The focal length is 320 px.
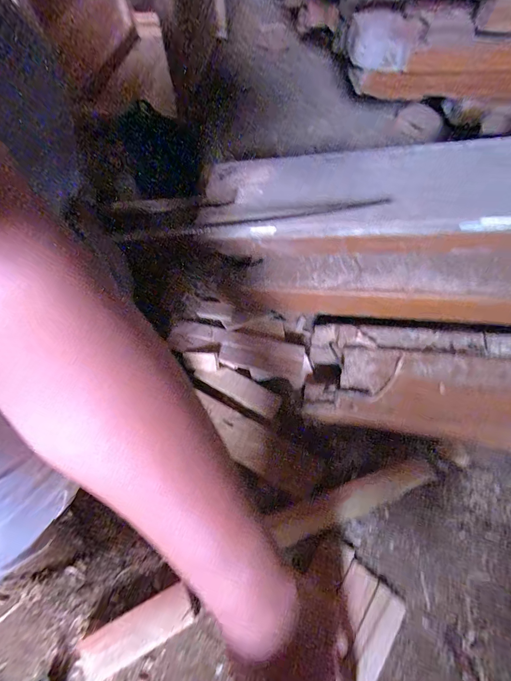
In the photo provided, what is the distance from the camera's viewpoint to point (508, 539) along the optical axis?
1.149 ft

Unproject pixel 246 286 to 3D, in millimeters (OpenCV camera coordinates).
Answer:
(-12, -77, 478)

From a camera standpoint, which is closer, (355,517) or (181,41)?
(355,517)

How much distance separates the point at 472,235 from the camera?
12.94 inches

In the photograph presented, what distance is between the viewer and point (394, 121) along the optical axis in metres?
0.768

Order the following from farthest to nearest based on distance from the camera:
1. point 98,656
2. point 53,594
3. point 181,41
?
1. point 181,41
2. point 53,594
3. point 98,656

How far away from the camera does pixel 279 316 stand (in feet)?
1.634

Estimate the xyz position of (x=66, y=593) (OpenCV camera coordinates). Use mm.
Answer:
(-193, 260, 321)

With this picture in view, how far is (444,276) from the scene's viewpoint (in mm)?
381

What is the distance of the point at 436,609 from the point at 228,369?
35.7 cm

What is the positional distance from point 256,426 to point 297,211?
268 millimetres

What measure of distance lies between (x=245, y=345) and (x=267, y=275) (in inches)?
3.97

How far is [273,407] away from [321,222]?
0.232 m

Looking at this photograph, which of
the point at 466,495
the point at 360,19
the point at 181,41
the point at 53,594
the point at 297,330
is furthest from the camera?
the point at 181,41

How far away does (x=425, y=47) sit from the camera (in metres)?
0.529

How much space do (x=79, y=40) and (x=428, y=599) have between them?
3.510 feet

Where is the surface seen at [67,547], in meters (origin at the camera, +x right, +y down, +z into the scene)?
(-0.202, 0.224, 0.341)

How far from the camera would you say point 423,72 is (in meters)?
0.559

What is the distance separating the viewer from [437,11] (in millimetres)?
506

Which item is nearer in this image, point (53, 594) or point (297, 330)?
point (53, 594)

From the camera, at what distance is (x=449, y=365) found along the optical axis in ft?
1.208

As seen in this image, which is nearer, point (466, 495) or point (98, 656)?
point (98, 656)

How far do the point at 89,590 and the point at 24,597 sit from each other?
64mm
